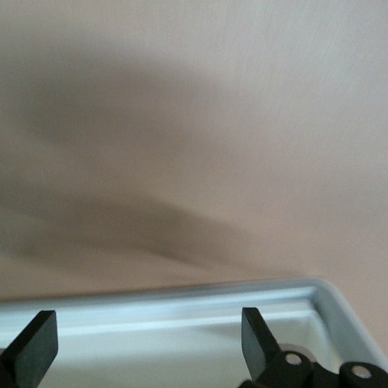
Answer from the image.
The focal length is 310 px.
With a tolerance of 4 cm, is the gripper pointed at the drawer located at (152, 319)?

yes

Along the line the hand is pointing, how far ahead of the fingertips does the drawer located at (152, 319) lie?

around 5.6 cm

